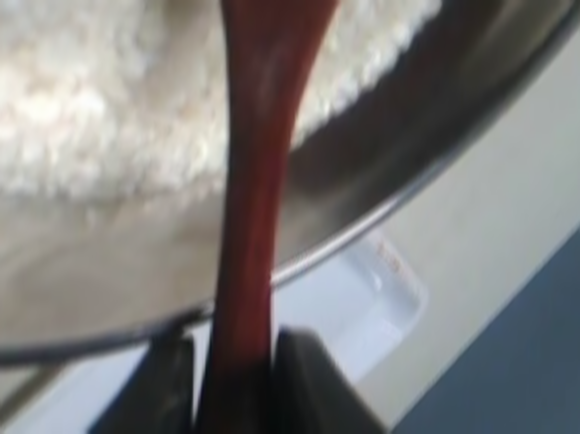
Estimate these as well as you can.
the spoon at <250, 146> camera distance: 4 inches
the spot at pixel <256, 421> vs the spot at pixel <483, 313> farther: the spot at pixel <483, 313>
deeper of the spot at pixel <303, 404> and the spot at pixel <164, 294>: the spot at pixel <164, 294>
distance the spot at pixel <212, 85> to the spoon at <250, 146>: 1 inch
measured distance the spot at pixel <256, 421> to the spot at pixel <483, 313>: 15 inches
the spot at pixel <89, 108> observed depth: 4 inches
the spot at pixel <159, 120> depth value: 5 inches
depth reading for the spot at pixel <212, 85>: 5 inches
